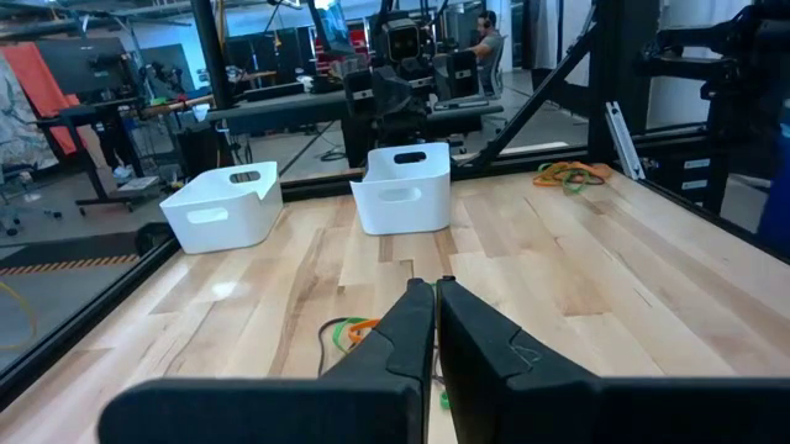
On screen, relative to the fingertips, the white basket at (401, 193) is higher.
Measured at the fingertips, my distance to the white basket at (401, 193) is 430 millimetres.
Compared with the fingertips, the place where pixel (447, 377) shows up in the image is lower.
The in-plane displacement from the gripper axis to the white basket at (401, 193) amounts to 7 millimetres to the left and 86 millimetres down.
